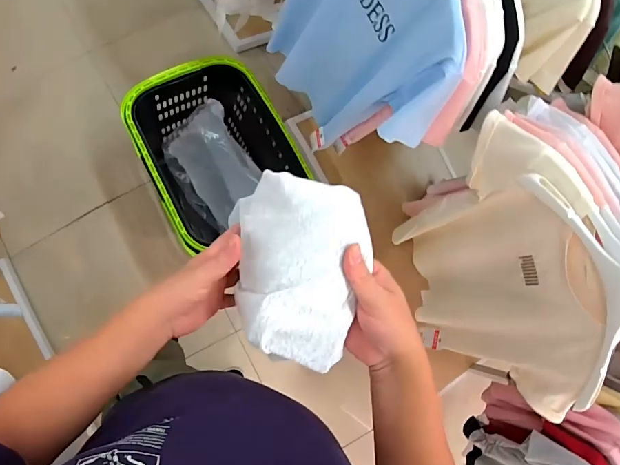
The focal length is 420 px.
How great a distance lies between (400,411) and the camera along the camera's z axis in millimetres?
393

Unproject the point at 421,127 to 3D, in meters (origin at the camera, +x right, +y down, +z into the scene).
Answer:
(0.194, -0.178, 0.683)

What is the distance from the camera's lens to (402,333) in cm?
39.1

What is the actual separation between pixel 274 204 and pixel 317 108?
2.088 feet

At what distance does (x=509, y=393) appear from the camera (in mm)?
918

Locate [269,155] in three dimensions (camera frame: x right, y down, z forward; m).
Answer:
(-0.107, -0.219, 1.186)

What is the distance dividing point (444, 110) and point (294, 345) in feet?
1.502

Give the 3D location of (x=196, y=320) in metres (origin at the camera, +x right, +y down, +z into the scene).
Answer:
(-0.123, 0.096, 0.442)

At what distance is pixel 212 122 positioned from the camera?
1203mm

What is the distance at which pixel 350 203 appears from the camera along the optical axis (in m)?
0.395

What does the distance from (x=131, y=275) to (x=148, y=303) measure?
102.5cm

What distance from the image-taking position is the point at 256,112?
113.2 cm

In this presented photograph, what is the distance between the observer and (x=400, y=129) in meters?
0.694

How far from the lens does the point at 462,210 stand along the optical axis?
791 millimetres

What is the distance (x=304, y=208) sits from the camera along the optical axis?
38.3 centimetres

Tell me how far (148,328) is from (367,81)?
0.594 metres

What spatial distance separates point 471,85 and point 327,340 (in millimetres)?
465
